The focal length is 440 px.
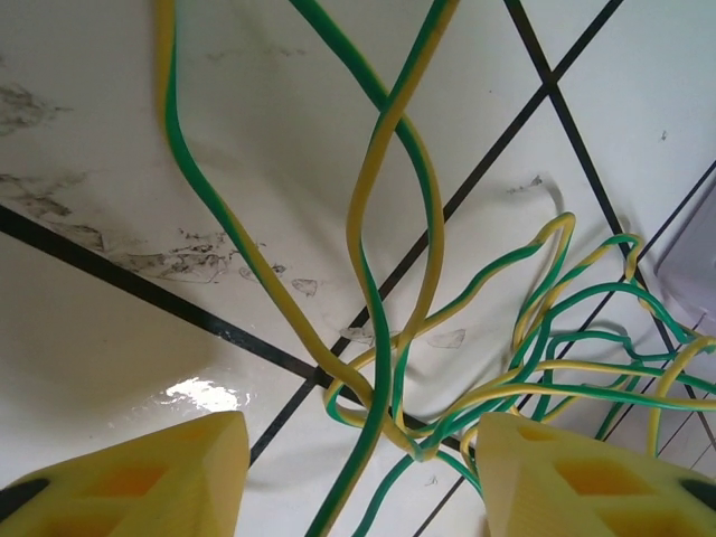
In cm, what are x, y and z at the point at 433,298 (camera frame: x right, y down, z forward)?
(2.1, 0.7, 12.2)

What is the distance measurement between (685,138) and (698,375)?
18.7 cm

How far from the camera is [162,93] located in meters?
0.075

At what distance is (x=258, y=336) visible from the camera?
4.11 inches

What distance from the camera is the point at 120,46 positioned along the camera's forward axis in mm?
70

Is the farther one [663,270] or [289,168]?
[663,270]

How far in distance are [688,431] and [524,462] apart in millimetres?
337

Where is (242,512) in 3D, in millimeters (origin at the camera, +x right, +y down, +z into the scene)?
(-32, 69, 125)

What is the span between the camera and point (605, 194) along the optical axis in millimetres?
150

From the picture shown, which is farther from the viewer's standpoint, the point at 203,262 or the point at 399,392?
the point at 399,392

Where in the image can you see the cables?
[382,323]

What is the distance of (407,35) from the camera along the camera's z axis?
0.092 meters

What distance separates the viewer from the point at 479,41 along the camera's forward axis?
0.101 metres

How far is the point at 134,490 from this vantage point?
0.239ft

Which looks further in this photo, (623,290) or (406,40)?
(623,290)

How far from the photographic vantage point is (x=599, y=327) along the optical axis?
7.31 inches

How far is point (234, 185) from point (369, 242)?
36mm

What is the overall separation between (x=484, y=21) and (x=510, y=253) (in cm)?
6.5
